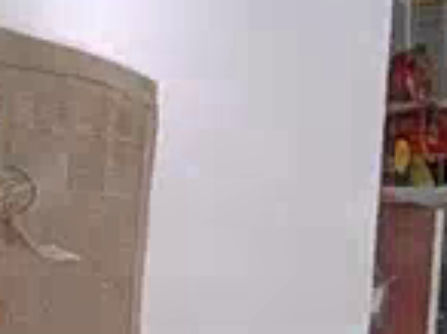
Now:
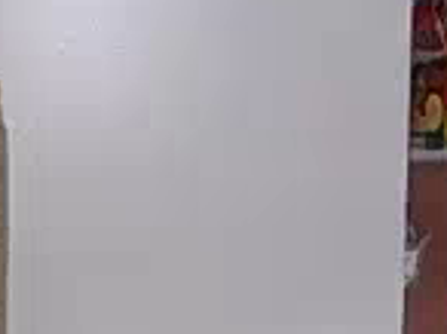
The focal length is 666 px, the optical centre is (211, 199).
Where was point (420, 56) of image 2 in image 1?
[393, 106]
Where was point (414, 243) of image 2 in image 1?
[381, 282]
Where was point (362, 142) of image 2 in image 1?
[351, 126]
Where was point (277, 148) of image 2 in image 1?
[298, 116]
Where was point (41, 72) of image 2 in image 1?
[179, 39]
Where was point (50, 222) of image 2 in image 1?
[176, 126]
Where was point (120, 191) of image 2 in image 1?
[211, 118]
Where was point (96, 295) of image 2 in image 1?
[195, 177]
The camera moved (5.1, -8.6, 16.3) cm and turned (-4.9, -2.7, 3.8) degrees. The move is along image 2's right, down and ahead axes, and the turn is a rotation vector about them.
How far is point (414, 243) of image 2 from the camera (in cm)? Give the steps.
Same point in image 1: (381, 282)
Lens distortion: small
Without the rotation = (381, 282) rotated by (4.9, 2.7, -3.8) degrees = (417, 213)
Shift in y = 213 − 243 = -30 px
Pixels from centre = 213 − 199 = 14 px
Depth = (focal length × move down − pixels from centre × move ahead) ÷ shift = (666 × (-8.6) − 14 × 16.3) ÷ (-30) = (-5727.6 − 228.2) ÷ (-30) = -5955.8 ÷ (-30) = 198.5 cm
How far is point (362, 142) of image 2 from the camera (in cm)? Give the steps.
Same point in image 1: (351, 126)
Lens distortion: small
Without the rotation = (351, 126) rotated by (4.9, 2.7, -3.8) degrees = (379, 56)
Shift in y = 56 − 142 = -86 px
Pixels from centre = 56 − 199 = -143 px
Depth = (focal length × move down − pixels from centre × move ahead) ÷ shift = (666 × (-8.6) − (-143) × 16.3) ÷ (-86) = (-5727.6 − (-2330.9)) ÷ (-86) = -3396.7 ÷ (-86) = 39.5 cm
